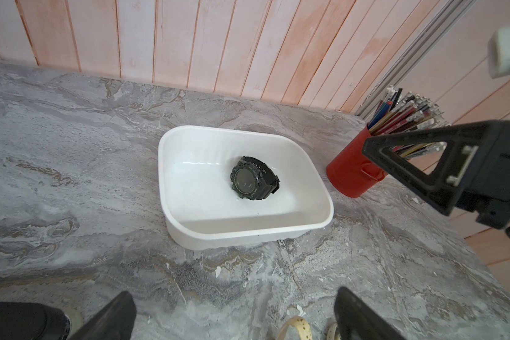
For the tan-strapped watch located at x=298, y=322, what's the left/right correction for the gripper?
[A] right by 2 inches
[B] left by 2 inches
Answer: A
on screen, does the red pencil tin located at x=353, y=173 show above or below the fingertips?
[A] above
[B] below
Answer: A
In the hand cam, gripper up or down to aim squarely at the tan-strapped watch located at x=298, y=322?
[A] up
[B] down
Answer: B
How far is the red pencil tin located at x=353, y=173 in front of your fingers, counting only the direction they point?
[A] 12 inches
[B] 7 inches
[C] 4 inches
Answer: A
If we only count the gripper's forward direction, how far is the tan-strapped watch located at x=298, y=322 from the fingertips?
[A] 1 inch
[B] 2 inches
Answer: B
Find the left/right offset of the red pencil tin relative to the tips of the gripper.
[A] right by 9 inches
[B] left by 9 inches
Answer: A
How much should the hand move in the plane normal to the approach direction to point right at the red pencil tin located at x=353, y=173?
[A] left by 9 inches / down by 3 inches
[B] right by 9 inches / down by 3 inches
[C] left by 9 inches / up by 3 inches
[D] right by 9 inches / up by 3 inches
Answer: B
